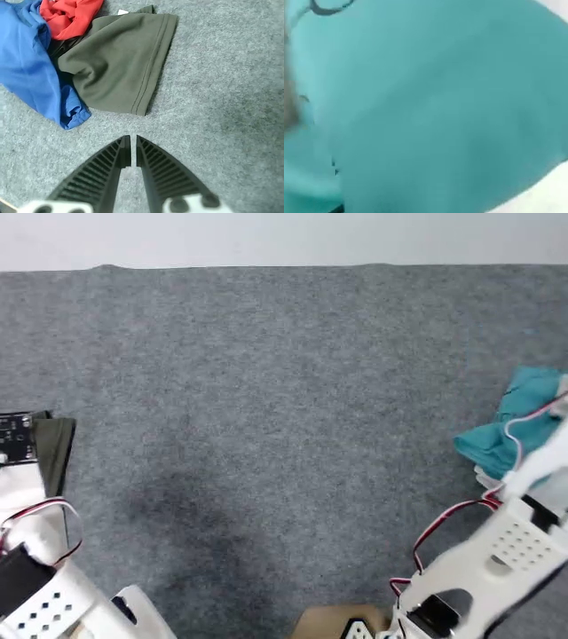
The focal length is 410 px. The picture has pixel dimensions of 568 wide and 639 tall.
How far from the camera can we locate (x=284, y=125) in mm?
224

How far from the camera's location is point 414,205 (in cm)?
10.8

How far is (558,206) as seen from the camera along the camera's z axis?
0.671ft

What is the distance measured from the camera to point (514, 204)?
0.202m

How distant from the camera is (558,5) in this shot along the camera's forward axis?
0.708 ft

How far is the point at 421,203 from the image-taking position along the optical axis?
10.8cm
